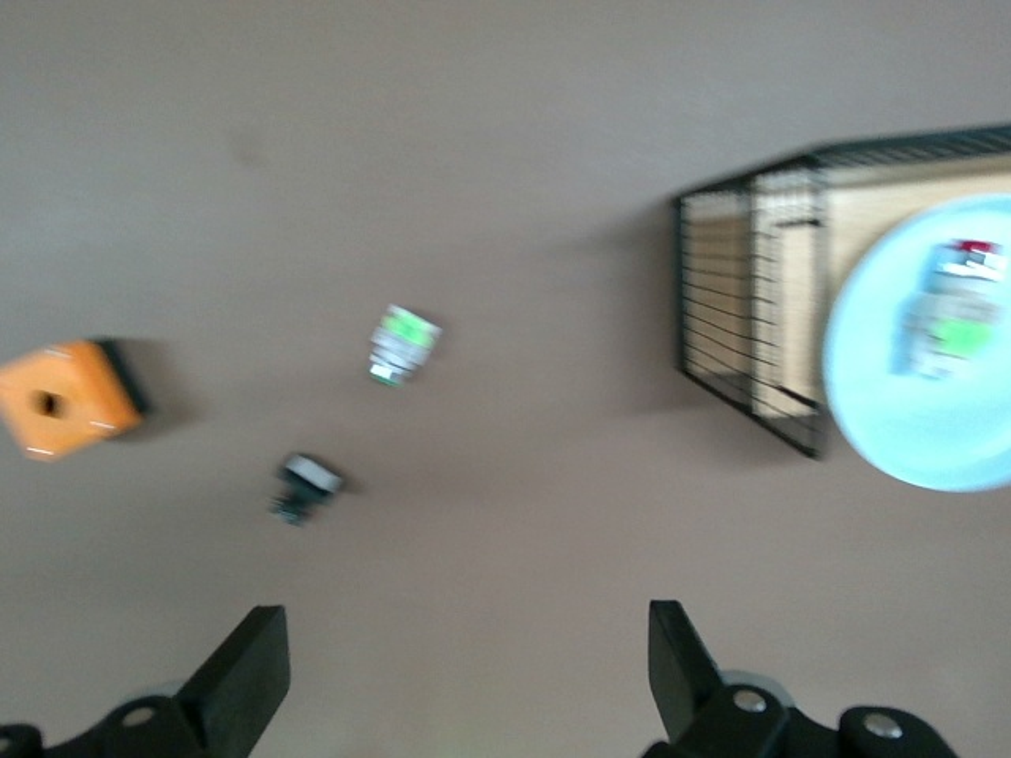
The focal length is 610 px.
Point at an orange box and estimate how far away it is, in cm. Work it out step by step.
Pixel: (68, 395)
Endpoints: (51, 348), (87, 444)
Apparent span = √((87 − 51)² + (444 − 348)²) = 103 px
Actual span ≈ 8.1 cm
Depth = focal length × actual span / apparent span = 610 × 8.1 / 103 = 48.0 cm
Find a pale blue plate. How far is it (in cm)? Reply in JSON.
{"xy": [932, 433], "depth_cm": 40.2}
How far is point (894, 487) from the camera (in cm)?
58.8
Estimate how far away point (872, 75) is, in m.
0.51
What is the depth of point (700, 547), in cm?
59.9
